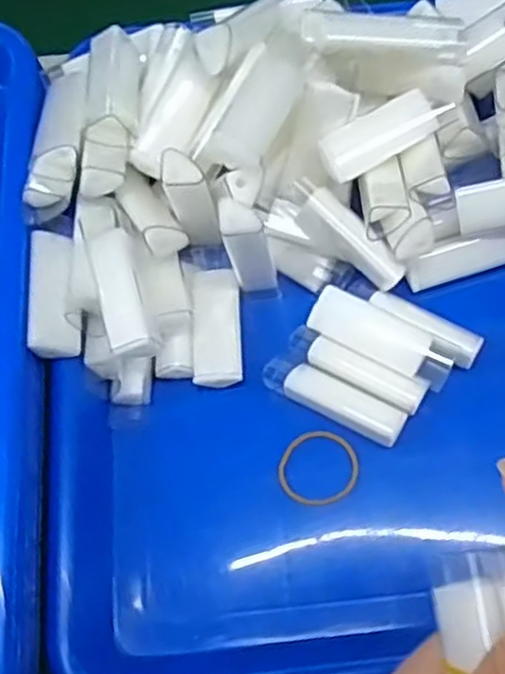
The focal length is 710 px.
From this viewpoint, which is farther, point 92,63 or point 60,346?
point 92,63

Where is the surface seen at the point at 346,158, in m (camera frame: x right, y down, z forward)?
(0.043, -0.079, 0.325)

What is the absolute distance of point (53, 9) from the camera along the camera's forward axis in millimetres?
1257

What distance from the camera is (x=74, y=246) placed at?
0.332 metres

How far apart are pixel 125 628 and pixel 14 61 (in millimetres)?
269

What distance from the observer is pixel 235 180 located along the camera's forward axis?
31.2cm

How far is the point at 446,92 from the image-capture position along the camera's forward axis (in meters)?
0.339

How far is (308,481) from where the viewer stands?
31.5 centimetres

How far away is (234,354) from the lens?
33.4cm

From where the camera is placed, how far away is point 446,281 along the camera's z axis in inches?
13.54

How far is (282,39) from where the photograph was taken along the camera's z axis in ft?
1.104

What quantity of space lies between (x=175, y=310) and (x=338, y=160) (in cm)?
9.9

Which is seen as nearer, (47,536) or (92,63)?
(47,536)

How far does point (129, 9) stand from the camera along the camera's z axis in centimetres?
127.7

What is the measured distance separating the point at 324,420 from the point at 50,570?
13.1 centimetres

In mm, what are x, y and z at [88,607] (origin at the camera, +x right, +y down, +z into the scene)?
(-67, 112, 295)

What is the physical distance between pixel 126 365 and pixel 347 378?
9.9 cm

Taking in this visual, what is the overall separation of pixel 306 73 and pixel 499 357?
0.514 feet

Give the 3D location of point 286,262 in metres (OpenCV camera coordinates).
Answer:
(0.018, -0.036, 0.351)
